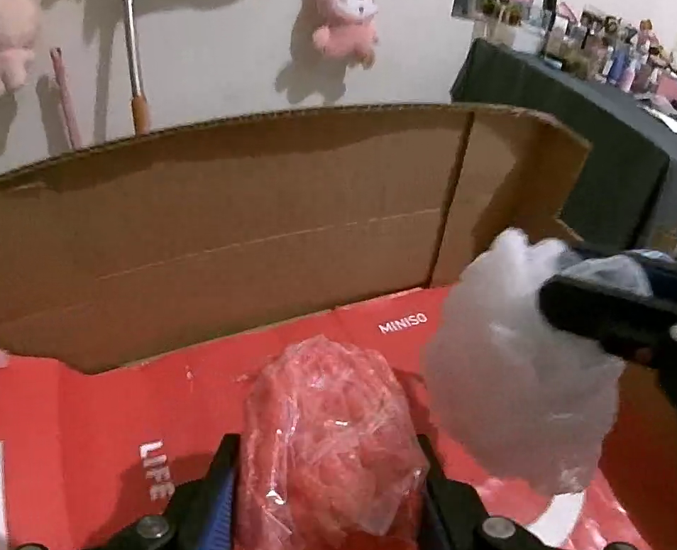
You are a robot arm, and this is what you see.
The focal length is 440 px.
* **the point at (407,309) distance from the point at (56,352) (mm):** 223
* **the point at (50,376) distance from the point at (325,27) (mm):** 937
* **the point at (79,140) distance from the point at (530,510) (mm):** 1096
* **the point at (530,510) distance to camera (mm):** 194
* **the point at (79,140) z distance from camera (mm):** 880
